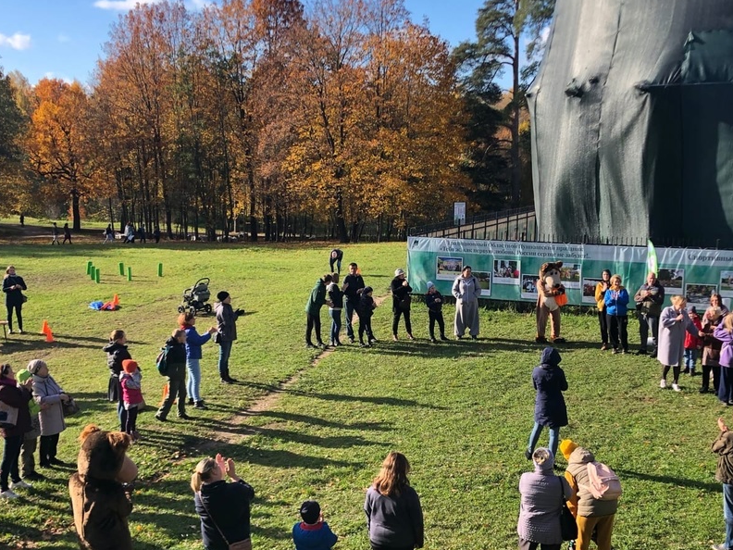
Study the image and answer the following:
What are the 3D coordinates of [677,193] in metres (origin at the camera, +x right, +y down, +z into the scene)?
(8.90, -2.29, 19.89)

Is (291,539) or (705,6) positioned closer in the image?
(291,539)

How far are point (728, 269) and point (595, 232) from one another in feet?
16.5

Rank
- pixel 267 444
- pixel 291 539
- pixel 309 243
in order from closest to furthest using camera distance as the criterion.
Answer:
1. pixel 291 539
2. pixel 267 444
3. pixel 309 243

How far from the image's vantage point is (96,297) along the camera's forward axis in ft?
79.6

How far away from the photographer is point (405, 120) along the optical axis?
146 ft

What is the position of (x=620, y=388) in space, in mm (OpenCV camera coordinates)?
(4932, 2207, 13331)

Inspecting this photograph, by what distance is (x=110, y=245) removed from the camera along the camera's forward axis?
149 ft

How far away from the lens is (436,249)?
20183mm

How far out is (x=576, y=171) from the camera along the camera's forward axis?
22104mm

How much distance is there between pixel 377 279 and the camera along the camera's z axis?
2602 cm

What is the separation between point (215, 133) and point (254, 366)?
40394 millimetres

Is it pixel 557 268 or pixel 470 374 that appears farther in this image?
pixel 557 268

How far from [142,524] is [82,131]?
5175 centimetres

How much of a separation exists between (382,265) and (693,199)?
1329cm

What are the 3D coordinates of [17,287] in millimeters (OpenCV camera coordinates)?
(-9089, 355, 18552)

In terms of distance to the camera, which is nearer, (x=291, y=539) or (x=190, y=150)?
(x=291, y=539)

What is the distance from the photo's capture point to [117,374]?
35.3 ft

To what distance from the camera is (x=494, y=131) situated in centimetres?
5095

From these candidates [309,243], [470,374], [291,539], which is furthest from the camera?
[309,243]

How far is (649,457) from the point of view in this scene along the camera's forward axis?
995 cm

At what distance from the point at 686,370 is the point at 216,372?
10.0 meters

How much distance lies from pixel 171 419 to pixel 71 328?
30.0ft
